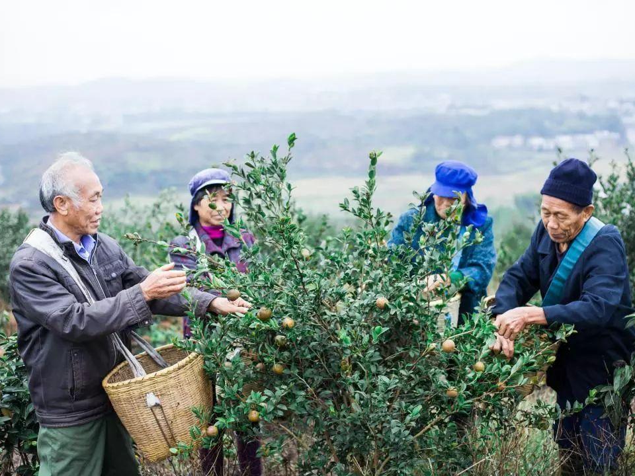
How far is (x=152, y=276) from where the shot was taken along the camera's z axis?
232cm

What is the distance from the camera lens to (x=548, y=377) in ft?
9.25

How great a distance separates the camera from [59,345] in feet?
7.65

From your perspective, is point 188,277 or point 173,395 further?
point 188,277

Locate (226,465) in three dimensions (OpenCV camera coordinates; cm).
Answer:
(-52, 131, 355)

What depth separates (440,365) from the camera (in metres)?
2.38

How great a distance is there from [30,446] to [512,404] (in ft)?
6.85

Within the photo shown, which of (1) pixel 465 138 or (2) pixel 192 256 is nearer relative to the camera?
(2) pixel 192 256

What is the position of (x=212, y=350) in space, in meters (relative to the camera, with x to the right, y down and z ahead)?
(-0.39, 0.42, 2.32)

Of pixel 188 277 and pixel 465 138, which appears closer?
pixel 188 277

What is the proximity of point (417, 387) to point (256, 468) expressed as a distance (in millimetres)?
1316

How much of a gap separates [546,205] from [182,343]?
1.55 meters

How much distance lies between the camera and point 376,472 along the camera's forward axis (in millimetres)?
2298

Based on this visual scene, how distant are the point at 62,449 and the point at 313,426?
3.21 ft

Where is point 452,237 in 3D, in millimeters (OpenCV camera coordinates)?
(509, -4, 2323)

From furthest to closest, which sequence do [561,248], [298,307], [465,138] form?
[465,138], [561,248], [298,307]

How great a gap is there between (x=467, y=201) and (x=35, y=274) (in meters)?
2.05

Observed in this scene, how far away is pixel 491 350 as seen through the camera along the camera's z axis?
2.45 m

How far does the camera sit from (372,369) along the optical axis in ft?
7.09

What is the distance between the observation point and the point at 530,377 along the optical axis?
241 cm

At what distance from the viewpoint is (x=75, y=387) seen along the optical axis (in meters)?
2.35

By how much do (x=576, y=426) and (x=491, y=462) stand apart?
1.65ft

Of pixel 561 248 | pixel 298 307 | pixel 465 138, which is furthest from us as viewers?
pixel 465 138
